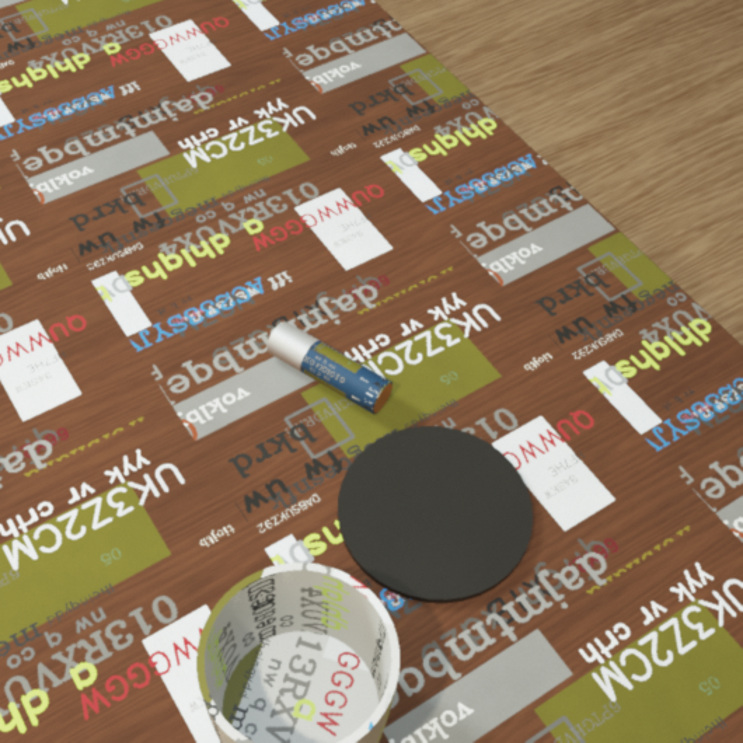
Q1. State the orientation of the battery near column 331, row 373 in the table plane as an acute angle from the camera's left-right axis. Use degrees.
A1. 34

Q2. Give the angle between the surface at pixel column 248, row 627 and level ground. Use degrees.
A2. 87

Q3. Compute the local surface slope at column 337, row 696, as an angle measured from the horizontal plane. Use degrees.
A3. 0

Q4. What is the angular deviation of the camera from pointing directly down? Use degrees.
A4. 36

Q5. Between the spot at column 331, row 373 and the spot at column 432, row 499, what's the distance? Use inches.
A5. 3.1

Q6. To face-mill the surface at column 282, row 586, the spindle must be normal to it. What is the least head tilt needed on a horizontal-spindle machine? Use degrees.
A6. 2

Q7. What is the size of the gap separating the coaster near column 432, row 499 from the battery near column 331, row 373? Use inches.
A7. 0.5

